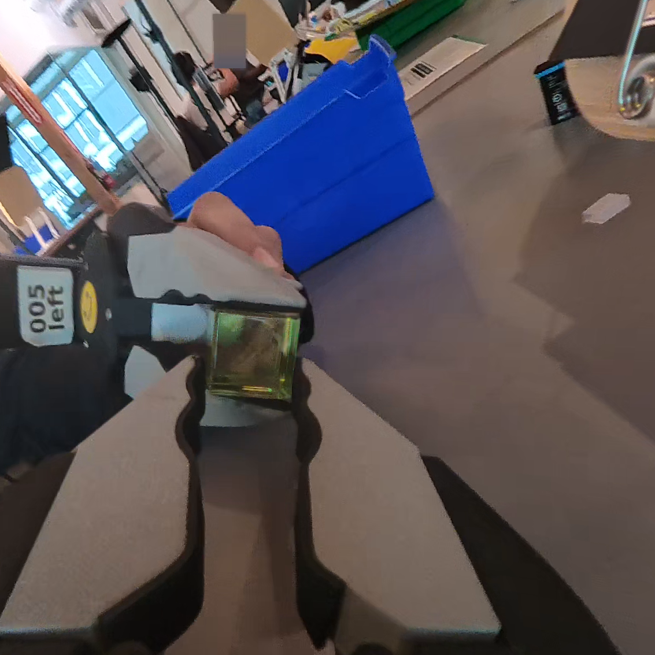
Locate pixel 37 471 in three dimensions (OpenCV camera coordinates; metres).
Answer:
(-0.055, 0.027, 0.077)

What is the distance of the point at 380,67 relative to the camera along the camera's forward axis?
533 millimetres

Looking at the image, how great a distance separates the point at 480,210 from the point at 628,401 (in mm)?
199

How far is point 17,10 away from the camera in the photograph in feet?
16.87

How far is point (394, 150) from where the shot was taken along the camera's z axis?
380 mm

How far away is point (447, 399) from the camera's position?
22.1 centimetres

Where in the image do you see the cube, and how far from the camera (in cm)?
[251,355], 13.3 cm

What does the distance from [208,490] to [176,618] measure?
0.660ft

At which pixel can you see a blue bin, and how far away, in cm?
(326, 174), 38.4 cm

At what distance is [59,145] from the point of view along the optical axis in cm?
471.1

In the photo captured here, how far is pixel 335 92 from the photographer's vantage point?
1.791 feet

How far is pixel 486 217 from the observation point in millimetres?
338

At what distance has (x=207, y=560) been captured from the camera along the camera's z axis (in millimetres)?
208

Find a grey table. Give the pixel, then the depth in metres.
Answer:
(596,391), 0.189 metres

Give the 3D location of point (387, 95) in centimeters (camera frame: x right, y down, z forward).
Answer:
(3.4, -15.1, 35.8)
